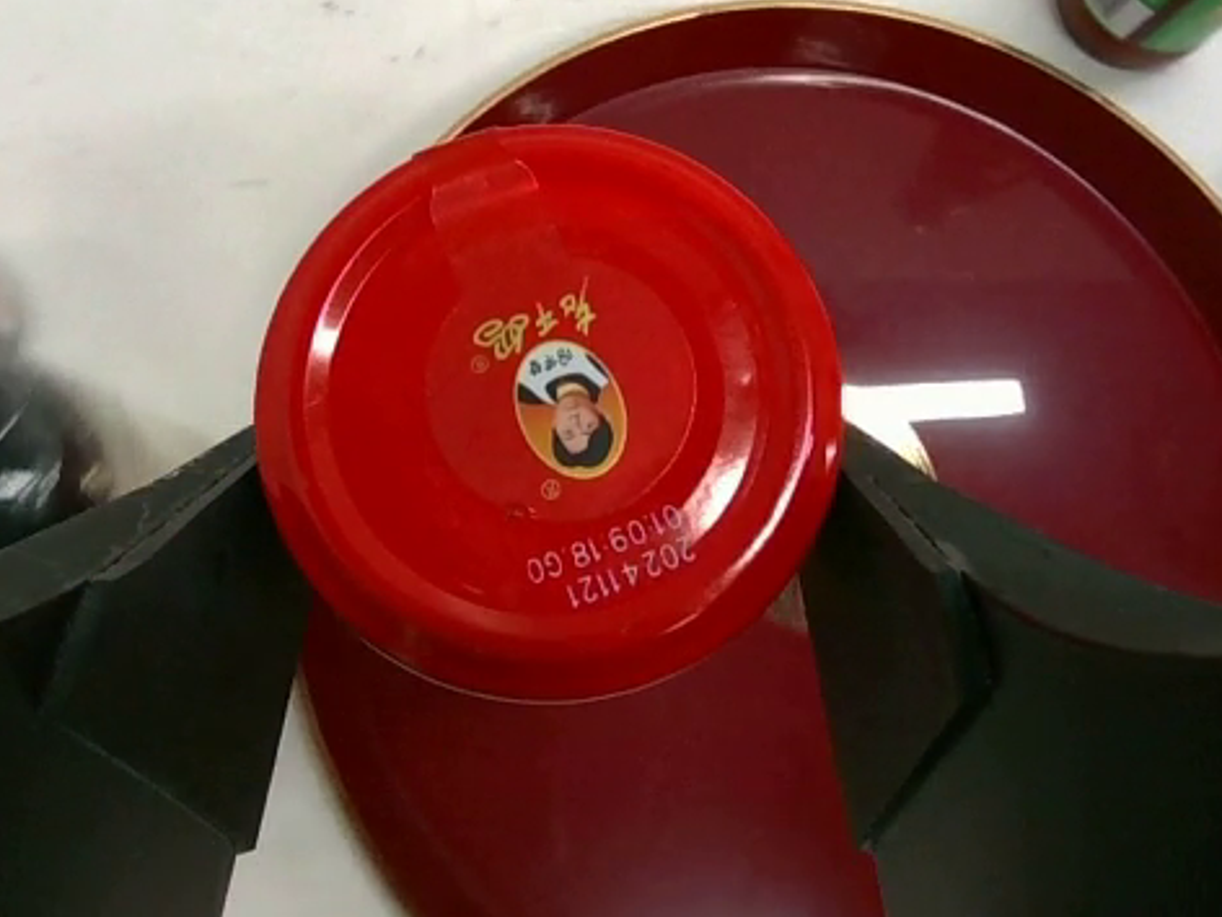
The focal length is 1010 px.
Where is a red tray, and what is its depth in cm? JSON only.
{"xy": [1101, 363], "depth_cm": 31.1}
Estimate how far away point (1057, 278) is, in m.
0.318
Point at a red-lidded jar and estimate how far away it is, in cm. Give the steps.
Location: (547, 376)
Edges: (257, 413), (840, 413)
Size in the image = 840 - 257 = 583 px
Actual size ≈ 6.3 cm
Distance from the camera = focal length · actual size / size in the image = 1010 · 6.3 / 583 = 10.9 cm
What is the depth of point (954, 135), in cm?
32.7
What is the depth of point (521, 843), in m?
0.263
